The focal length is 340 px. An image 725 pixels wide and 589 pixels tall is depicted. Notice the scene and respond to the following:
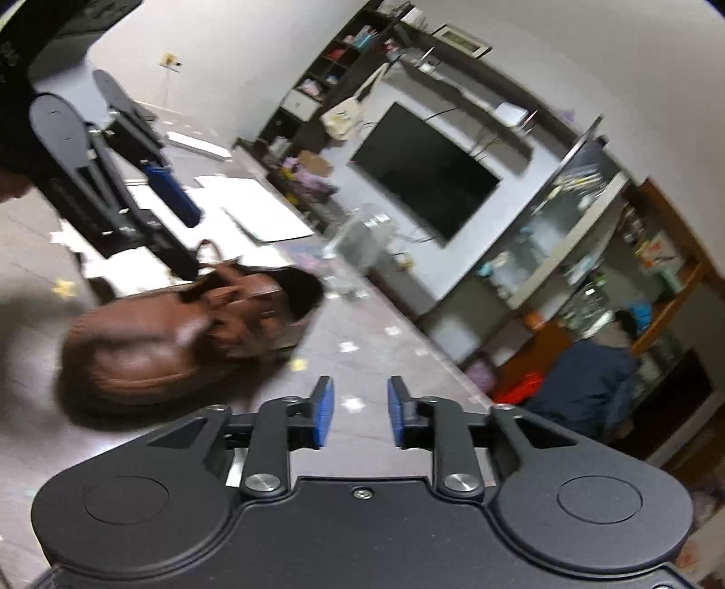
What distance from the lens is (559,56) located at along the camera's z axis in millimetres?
1633

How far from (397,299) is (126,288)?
1.833 metres

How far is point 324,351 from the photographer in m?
0.369

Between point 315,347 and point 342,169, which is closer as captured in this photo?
point 315,347

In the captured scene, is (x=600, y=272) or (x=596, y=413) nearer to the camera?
(x=596, y=413)

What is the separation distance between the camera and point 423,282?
244.5 cm

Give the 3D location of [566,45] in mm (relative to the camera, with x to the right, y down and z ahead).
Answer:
(1485, -1862, 1589)

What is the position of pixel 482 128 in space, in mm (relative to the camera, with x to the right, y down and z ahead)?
(861, -1236, 2105)

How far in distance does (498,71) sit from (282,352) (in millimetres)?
2274

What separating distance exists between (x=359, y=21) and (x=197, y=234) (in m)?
2.768

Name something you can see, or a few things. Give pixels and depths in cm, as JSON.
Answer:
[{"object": "blurred shoe", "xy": [181, 345], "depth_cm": 17.4}]

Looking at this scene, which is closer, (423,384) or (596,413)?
(423,384)

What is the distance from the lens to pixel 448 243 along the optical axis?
91.77 inches

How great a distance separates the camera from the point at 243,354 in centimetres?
19.8

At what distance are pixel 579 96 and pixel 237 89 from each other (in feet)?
7.900

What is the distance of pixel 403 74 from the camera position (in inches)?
88.74

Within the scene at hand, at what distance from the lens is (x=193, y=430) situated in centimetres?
7.4

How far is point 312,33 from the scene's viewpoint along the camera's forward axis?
77.91 inches
